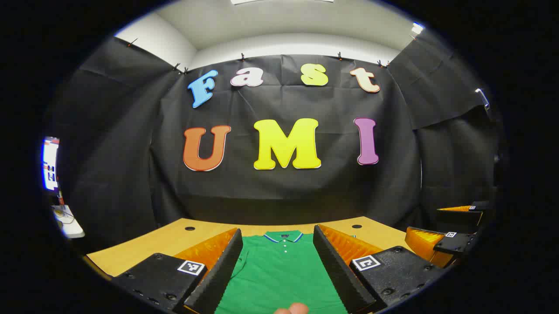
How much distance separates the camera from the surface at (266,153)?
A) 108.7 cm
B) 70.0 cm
B) 70.0 cm
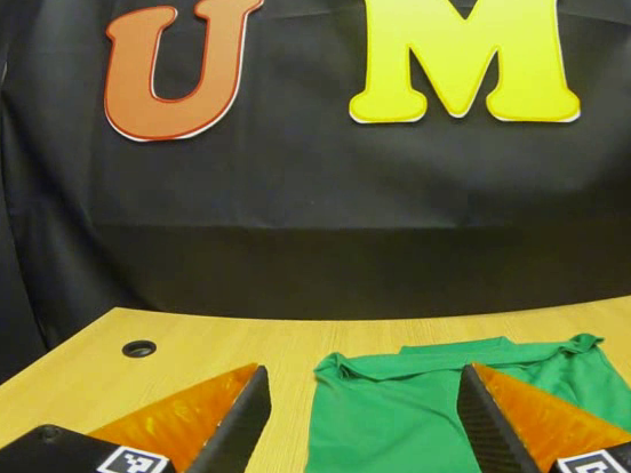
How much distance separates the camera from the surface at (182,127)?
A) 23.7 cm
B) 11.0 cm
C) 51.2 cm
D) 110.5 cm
C) 51.2 cm
